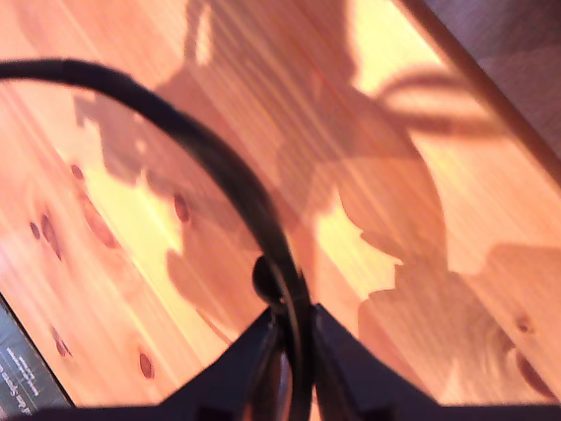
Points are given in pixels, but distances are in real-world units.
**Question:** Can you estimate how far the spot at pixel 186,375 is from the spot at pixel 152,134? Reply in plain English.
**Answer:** Going straight from the spot at pixel 152,134 to the spot at pixel 186,375 covers 16.5 centimetres.

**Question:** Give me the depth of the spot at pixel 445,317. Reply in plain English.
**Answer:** The z-distance from the camera to the spot at pixel 445,317 is 16.9 centimetres.

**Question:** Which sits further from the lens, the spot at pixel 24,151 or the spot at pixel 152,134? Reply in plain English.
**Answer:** Of the spot at pixel 152,134 and the spot at pixel 24,151, the one farther from the camera is the spot at pixel 24,151.

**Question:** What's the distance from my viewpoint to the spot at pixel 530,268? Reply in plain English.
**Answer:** From the look of it, the spot at pixel 530,268 is 14.4 centimetres from the camera.

